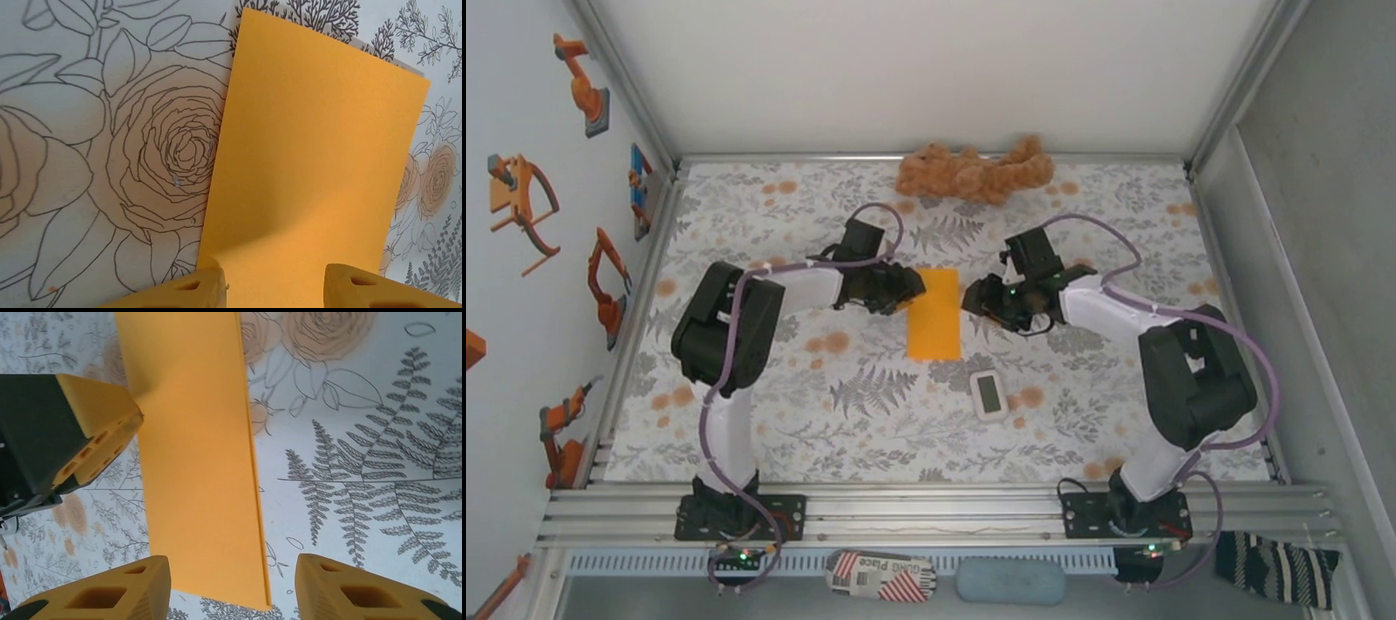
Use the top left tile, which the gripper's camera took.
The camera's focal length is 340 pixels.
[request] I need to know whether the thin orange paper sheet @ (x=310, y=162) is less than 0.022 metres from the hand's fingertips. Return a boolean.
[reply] False
